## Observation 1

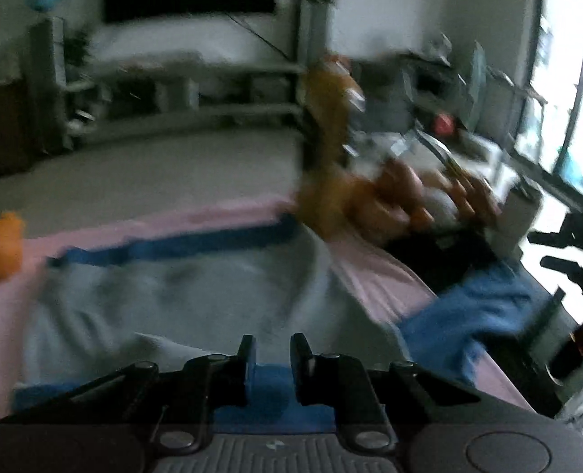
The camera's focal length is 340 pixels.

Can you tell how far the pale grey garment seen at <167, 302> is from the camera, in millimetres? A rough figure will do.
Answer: 384
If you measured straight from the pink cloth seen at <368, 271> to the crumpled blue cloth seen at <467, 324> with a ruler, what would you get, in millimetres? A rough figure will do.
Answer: 163
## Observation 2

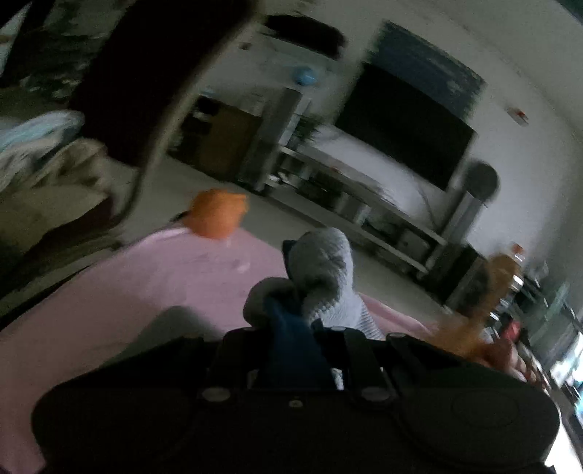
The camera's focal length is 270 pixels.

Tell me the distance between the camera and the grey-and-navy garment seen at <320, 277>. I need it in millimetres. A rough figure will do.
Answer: 121
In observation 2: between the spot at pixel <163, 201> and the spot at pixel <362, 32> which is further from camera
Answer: spot at pixel <362, 32>
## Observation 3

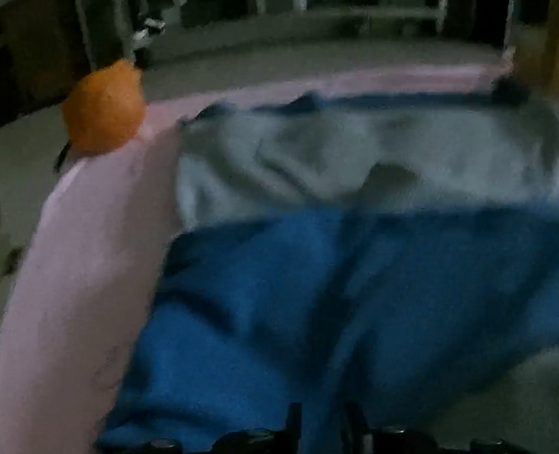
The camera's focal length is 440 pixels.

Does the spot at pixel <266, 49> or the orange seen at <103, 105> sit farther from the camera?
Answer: spot at pixel <266, 49>
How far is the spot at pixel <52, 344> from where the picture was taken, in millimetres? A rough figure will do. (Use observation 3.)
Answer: 255
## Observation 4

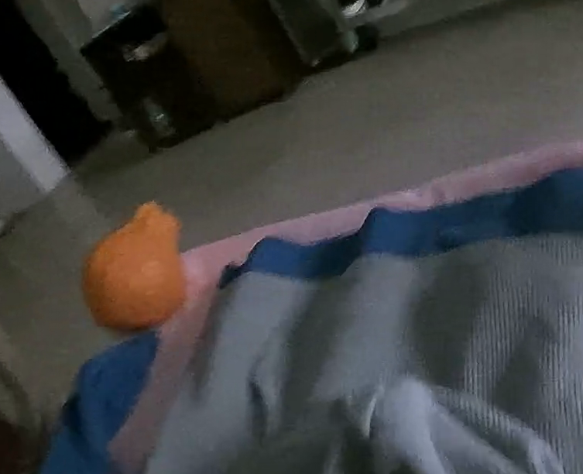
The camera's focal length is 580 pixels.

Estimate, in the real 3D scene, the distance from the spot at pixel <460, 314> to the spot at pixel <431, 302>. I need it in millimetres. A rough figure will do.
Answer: 25
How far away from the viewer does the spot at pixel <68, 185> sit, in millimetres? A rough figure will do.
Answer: 3348
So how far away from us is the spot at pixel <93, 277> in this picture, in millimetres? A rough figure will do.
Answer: 457
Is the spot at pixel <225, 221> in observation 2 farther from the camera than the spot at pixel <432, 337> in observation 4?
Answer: Yes.
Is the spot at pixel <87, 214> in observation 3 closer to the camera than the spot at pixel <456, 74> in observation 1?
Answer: Yes.
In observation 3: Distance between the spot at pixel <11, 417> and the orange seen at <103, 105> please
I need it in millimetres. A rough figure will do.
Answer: 319
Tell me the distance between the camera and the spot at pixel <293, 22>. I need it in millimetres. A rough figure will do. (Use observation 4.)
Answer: 2154
